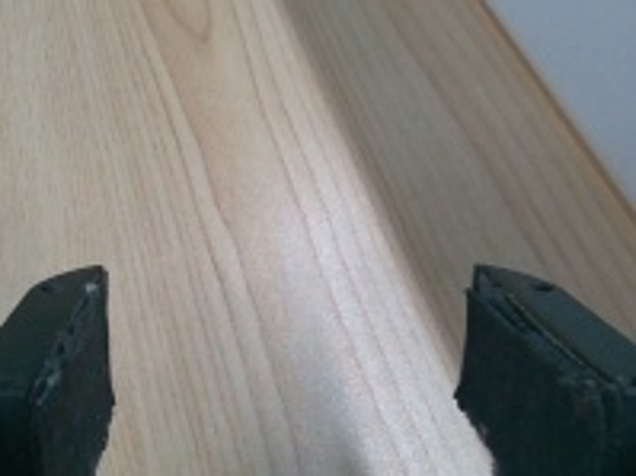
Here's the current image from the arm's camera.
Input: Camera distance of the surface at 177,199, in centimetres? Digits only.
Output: 16.6
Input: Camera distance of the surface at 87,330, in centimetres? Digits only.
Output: 8.5
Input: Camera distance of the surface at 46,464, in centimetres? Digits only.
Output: 6.6
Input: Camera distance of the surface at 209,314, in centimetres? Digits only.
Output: 15.0
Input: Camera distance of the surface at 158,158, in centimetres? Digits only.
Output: 17.2
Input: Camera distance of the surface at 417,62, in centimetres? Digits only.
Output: 19.9
